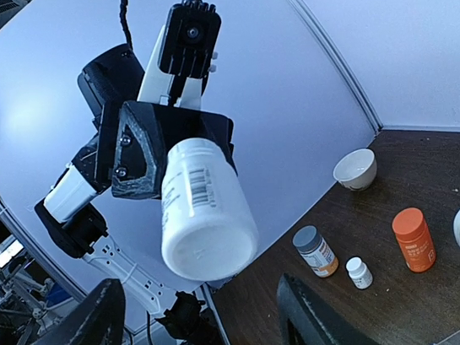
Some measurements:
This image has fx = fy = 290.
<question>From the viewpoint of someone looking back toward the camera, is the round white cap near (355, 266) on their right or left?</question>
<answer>left</answer>
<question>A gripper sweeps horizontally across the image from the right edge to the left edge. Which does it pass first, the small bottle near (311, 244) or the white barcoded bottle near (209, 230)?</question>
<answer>the small bottle</answer>
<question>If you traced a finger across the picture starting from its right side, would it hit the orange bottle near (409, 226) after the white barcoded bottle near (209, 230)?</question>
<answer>no</answer>
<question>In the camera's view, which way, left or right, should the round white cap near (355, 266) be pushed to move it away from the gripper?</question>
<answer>right</answer>
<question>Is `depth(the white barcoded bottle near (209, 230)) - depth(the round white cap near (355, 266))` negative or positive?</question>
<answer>negative</answer>
